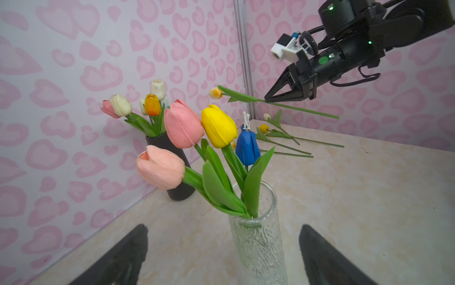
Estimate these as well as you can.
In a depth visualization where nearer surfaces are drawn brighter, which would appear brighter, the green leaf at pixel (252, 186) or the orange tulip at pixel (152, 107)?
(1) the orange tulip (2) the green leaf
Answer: (2)
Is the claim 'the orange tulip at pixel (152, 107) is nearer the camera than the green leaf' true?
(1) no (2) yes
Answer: (1)
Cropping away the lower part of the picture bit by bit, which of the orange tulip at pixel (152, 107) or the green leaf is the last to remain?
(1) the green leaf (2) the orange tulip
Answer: (2)
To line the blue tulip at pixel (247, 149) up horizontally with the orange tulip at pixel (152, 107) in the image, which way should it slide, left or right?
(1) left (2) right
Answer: (1)
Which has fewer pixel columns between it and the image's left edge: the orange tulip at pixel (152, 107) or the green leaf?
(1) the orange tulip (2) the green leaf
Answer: (1)
